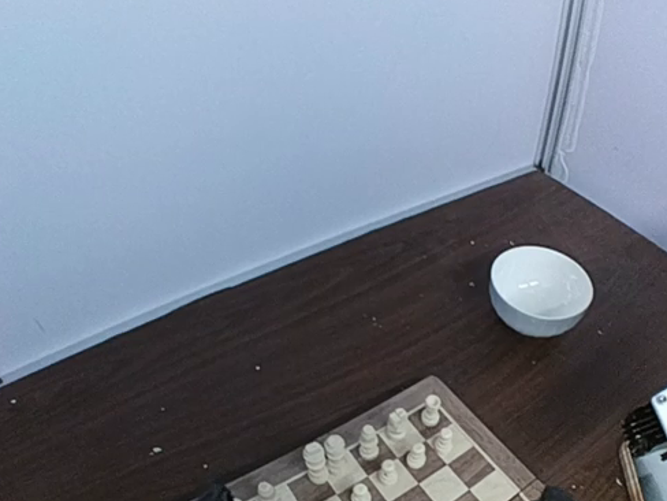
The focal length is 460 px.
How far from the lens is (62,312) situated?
49.7 centimetres

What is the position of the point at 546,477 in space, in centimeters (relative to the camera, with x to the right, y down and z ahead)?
(19.0, 20.6, 35.2)

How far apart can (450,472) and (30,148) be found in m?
0.498

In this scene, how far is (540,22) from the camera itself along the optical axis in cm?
64.4

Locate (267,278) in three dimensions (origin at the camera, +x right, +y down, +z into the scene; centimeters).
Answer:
(-8.5, 3.5, 58.7)

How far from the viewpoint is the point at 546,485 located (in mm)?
346

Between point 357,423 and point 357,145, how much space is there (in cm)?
36.2

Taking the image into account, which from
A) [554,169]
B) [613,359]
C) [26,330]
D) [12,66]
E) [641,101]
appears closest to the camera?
[12,66]

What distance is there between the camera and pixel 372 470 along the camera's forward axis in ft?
1.160

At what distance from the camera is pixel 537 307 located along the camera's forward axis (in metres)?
0.502

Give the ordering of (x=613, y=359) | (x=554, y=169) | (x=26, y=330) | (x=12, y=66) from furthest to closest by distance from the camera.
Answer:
1. (x=554, y=169)
2. (x=26, y=330)
3. (x=613, y=359)
4. (x=12, y=66)

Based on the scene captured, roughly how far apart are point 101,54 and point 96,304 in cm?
29.4

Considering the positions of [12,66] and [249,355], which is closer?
[12,66]

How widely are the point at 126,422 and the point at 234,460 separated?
0.129 meters

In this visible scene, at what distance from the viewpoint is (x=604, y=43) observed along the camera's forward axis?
63.5cm

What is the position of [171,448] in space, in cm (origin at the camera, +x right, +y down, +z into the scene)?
(-16.1, 18.8, 40.1)

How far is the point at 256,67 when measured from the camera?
1.568 feet

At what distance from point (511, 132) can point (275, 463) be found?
0.657 metres

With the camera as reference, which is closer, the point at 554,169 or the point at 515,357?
the point at 515,357

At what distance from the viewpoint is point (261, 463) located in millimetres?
388

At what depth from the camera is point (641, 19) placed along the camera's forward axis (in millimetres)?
555

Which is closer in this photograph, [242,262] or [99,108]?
[99,108]

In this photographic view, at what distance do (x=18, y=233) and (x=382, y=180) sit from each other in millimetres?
479
